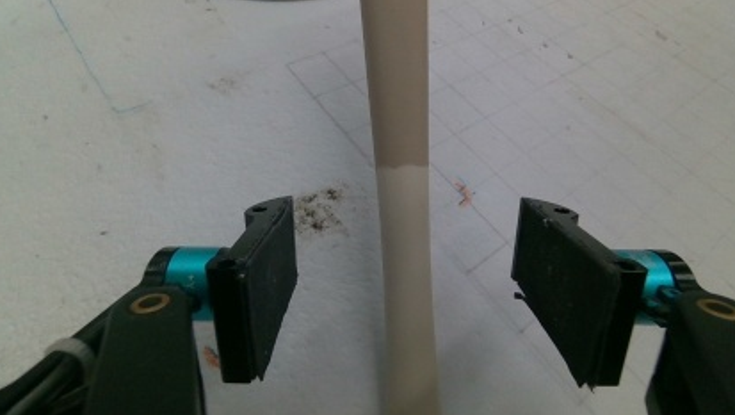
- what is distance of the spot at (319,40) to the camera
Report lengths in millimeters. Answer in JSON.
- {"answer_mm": 186}
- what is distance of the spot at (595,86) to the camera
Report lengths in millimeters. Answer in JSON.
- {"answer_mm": 194}
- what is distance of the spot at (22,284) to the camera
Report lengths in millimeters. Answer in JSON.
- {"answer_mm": 110}
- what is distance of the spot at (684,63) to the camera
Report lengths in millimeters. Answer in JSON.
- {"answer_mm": 216}
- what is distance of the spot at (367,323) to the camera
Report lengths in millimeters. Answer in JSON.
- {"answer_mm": 116}
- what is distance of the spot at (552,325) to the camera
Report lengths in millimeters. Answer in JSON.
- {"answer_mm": 82}
